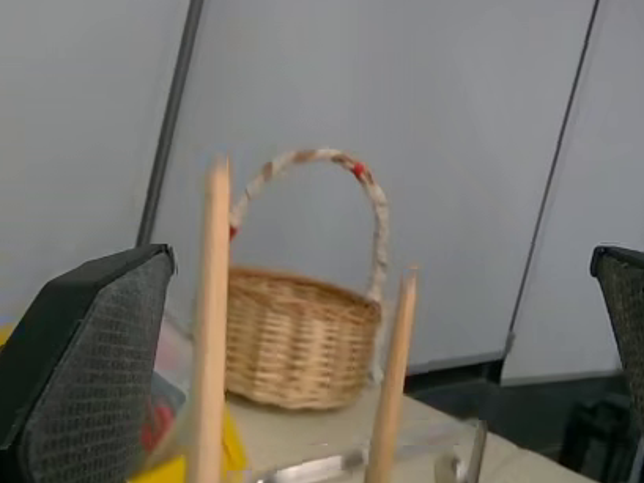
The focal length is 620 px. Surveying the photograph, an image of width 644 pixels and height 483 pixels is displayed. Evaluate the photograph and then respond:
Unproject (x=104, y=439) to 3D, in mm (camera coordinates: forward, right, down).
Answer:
(76, -26, 24)

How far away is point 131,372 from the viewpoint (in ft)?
0.28

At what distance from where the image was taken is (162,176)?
892 millimetres

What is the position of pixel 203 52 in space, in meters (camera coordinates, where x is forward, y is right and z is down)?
(0.894, -0.171, -0.272)

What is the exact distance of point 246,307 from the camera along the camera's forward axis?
56.1cm

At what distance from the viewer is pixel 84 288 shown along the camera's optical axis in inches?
2.97

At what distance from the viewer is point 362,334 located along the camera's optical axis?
0.60 meters

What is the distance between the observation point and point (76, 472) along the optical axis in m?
0.07

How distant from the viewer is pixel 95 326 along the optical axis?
2.87 inches

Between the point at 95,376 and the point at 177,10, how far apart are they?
0.85 metres

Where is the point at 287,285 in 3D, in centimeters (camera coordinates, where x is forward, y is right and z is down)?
(73.2, -4.2, 5.2)

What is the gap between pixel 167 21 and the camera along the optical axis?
2.722ft

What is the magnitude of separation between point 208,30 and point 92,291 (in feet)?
2.90

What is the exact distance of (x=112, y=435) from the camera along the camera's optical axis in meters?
0.08
